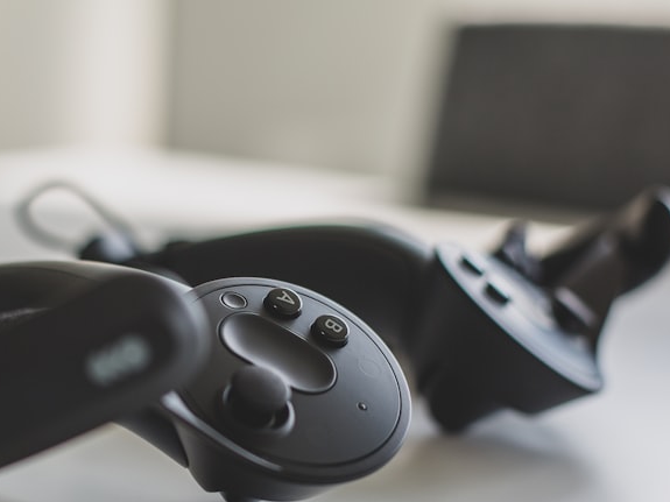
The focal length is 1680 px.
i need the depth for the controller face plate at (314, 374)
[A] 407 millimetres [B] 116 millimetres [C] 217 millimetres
[A] 407 millimetres
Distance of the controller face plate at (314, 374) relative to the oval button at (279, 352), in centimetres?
1.0 centimetres
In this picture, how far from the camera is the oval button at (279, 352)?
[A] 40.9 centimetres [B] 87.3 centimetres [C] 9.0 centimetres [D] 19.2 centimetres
[A] 40.9 centimetres
